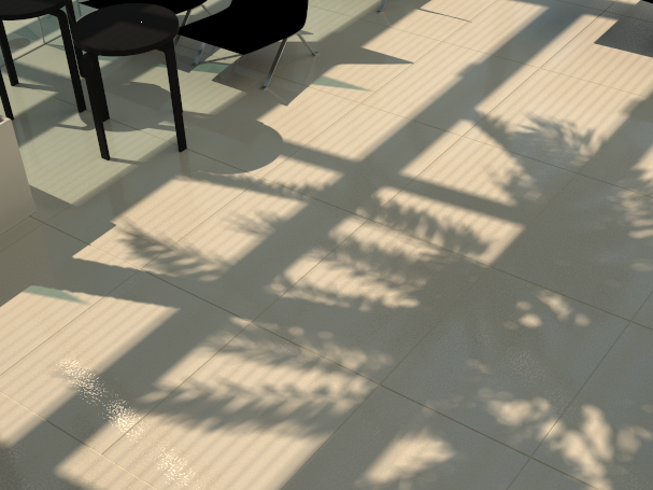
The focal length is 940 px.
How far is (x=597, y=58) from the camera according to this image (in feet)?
24.0

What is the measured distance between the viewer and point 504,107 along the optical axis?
678 centimetres

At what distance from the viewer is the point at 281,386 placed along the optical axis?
4.63 m

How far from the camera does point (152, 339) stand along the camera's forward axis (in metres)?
4.92

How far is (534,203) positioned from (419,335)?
1.41 metres

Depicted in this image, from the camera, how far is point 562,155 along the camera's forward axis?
20.6 feet

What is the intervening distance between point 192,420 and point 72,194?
7.19ft

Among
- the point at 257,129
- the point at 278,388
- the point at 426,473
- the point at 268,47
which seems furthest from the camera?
the point at 268,47

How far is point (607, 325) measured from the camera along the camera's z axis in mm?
4959

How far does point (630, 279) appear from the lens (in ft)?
17.3

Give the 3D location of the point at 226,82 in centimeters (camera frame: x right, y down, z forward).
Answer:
(-75, -119, 717)

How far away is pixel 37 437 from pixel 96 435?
288 mm

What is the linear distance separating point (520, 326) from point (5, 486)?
106 inches

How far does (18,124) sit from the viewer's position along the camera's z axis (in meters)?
6.75

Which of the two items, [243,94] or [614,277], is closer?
[614,277]

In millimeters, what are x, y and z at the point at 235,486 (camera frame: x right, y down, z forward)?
(-412, 1085, 4129)

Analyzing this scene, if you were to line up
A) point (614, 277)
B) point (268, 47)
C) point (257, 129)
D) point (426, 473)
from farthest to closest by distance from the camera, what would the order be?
point (268, 47) > point (257, 129) > point (614, 277) > point (426, 473)

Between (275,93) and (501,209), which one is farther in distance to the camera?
(275,93)

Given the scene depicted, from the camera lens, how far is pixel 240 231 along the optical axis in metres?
5.68

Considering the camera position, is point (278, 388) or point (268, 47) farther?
point (268, 47)

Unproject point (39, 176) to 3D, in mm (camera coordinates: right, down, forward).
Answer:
(-1893, -449, 6214)

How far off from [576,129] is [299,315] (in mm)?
2581

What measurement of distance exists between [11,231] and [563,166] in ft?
11.4
